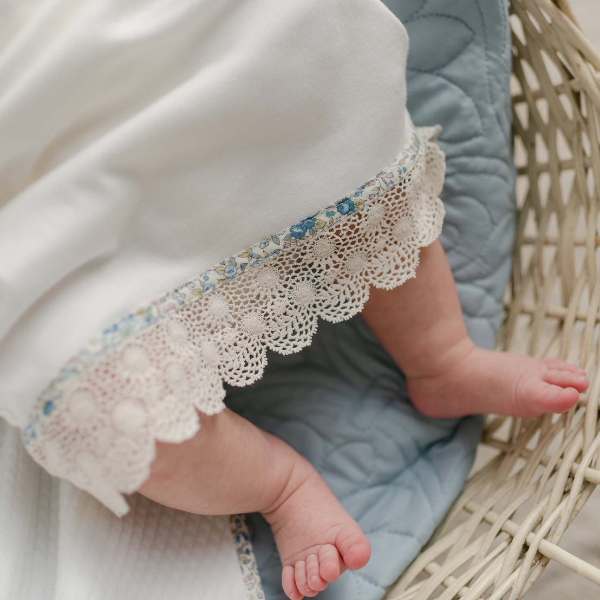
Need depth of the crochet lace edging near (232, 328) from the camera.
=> 37.0 cm
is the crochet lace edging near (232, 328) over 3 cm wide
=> Yes
